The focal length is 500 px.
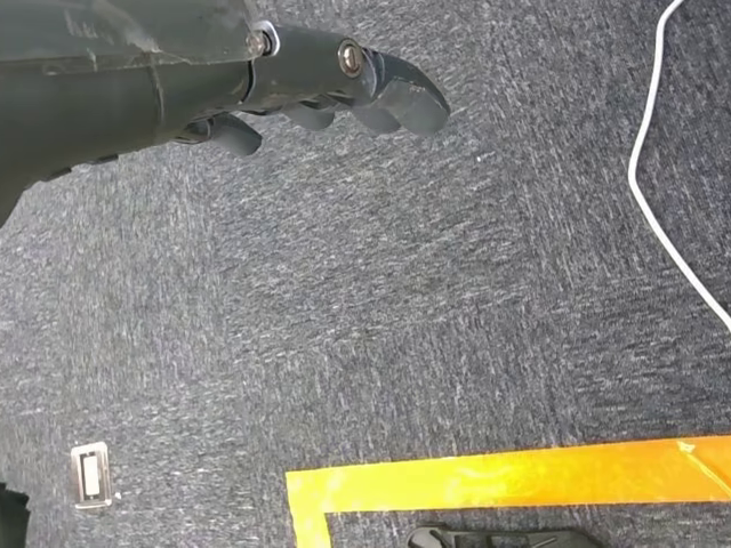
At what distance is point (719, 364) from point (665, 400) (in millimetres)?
64

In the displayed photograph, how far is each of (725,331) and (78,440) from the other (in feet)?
4.03

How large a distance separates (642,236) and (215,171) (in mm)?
711

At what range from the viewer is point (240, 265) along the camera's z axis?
88.8 cm

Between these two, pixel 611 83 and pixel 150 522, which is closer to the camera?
pixel 611 83

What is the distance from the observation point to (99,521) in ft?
3.41

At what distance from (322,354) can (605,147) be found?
0.49 metres

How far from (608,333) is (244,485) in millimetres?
631

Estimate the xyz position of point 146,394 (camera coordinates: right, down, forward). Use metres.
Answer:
(-0.454, 0.250, 0.988)

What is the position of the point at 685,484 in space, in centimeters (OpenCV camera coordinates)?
(34.3, 22.7, 55.6)

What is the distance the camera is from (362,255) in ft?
2.53

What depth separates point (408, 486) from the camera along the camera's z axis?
0.71 m

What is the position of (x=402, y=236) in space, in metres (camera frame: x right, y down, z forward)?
(0.053, -0.055, 0.740)

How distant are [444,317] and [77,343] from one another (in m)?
0.90

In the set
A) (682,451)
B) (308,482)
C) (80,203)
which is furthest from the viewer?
(80,203)

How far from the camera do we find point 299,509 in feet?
2.60

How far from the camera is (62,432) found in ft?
3.69

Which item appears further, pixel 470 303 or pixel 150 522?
pixel 150 522

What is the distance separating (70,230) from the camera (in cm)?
115.6

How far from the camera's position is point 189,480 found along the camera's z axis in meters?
0.92

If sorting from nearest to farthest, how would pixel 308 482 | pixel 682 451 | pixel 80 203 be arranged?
pixel 682 451
pixel 308 482
pixel 80 203

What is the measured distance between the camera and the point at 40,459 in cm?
116.6
